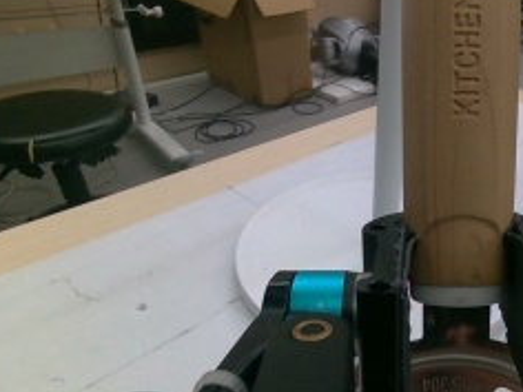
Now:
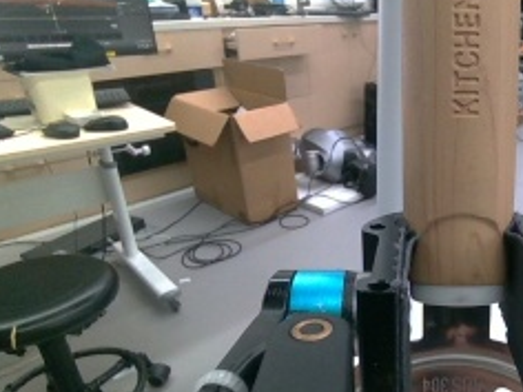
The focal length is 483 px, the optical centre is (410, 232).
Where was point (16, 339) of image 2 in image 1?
[33, 153]
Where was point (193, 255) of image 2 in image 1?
[206, 131]
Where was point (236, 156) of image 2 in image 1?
[250, 32]
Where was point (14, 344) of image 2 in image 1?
[31, 157]
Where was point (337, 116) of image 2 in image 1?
[356, 7]
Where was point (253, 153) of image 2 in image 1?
[268, 31]
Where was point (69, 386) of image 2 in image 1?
hidden
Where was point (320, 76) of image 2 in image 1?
out of view
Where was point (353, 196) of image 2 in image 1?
[369, 87]
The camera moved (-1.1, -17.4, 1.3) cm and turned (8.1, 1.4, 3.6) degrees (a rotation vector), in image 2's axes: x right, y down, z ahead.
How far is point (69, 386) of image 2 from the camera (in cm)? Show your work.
Match in image 1: hidden, so can't triangulate
Depth by eye ≈ 107.8 cm
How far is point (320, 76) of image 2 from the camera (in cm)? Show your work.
Match in image 1: out of view, so can't triangulate
Depth by eye ≈ 295.0 cm
